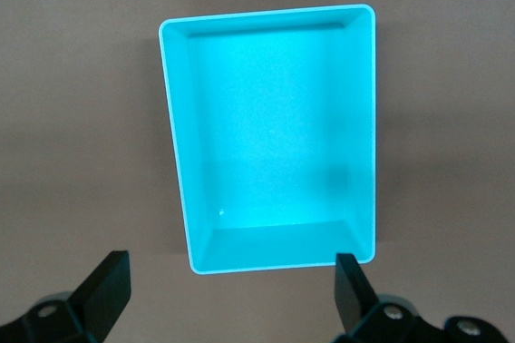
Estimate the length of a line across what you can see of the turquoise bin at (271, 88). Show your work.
Actual size ≈ 21.3 cm
Edge pixels: (174, 147), (374, 132)
Size in pixels = √((374 − 174)² + (147 − 132)²) = 201 px
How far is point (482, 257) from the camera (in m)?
0.49
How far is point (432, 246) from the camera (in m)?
0.49
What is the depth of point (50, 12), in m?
0.42
